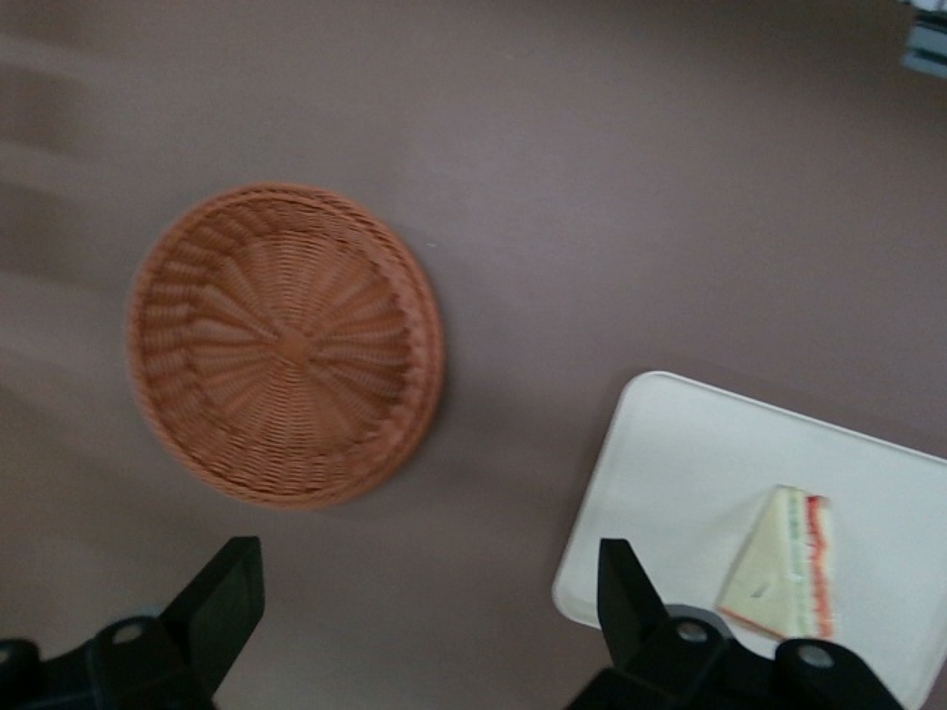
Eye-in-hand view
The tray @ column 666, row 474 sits 22 in from the camera.
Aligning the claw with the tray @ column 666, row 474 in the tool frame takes 8 in right and 5 in down.
